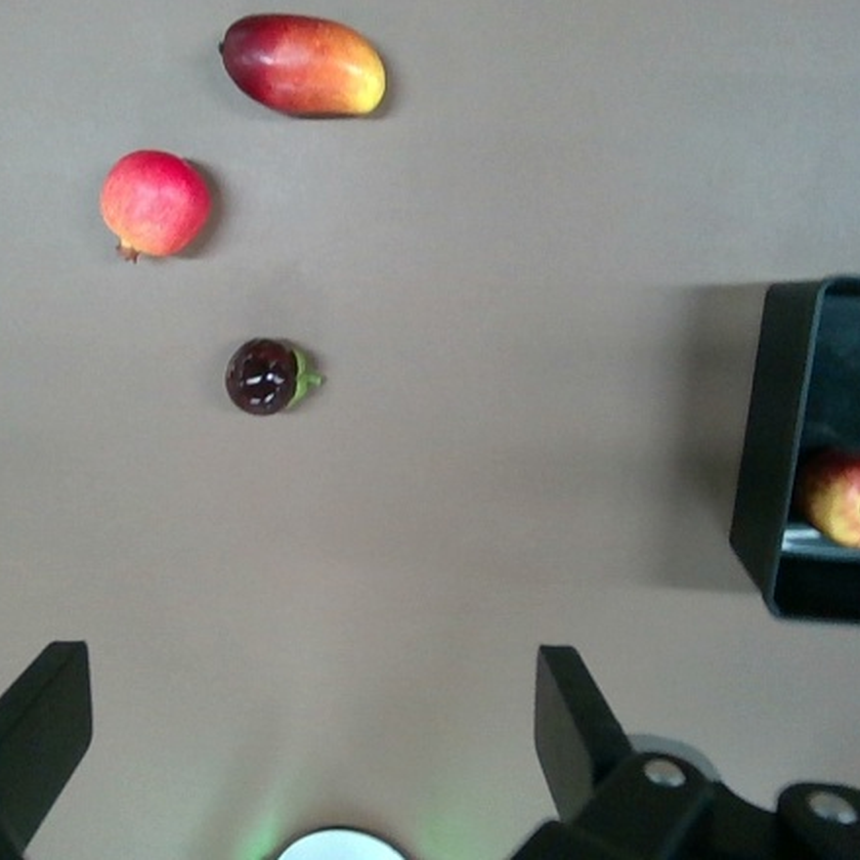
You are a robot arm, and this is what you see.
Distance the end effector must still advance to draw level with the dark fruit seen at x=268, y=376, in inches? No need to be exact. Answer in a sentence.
Along the tool axis, the dark fruit seen at x=268, y=376 sits beyond the tool tip by 17 in.
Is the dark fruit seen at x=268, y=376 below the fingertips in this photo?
No.
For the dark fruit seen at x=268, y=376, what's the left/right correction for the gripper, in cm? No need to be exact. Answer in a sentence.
With respect to the gripper tips, the lateral displacement of the dark fruit seen at x=268, y=376 is 6 cm left.
